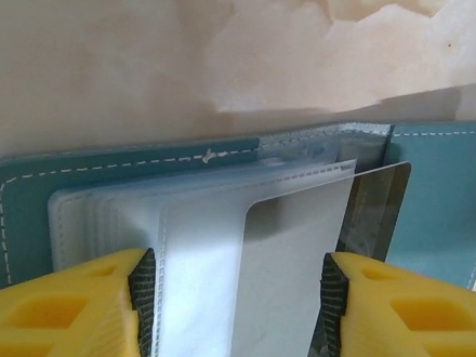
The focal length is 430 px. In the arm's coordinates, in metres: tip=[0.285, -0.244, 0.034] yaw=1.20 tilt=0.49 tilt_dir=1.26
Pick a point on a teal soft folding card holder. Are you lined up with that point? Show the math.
Teal soft folding card holder: at (467, 163)
Spot straight below the gripper: (219, 243)
Offset right in the image: about 0.091 m
Offset up in the image: about -0.002 m
Image right, in the arm's axes = (cos(yaw), sin(yaw)) = (cos(1.20), sin(1.20)) = (0.362, 0.932)
Image up, in the arm's axes = (-sin(yaw), cos(yaw)) = (-0.932, 0.362)
Move = offset right * image right + offset up * image up = 0.091 * (0.362, 0.932) + (-0.002) * (-0.932, 0.362) = (0.035, 0.084) m
Target = tip + move = (0.285, -0.244) + (0.035, 0.084) = (0.320, -0.160) m
Length of the move = sqrt(0.035^2 + 0.084^2) = 0.091 m
Lined up (within 0.02 m)? 0.091 >= 0.02, so no
